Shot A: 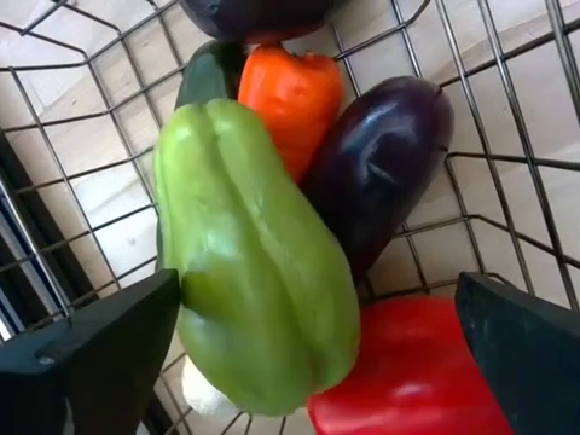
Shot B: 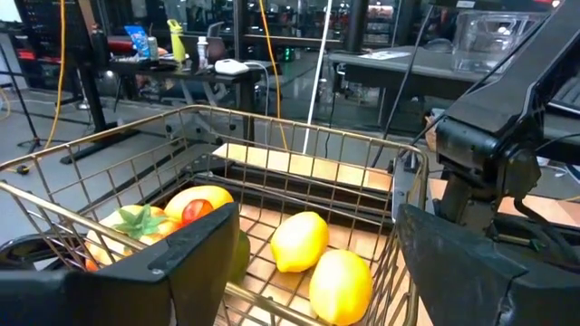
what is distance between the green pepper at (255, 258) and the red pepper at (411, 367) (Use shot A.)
About 82 millimetres
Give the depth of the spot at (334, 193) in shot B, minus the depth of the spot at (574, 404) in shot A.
321 millimetres
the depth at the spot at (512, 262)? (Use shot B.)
About 62 millimetres
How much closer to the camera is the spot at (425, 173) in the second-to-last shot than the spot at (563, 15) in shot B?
112 millimetres
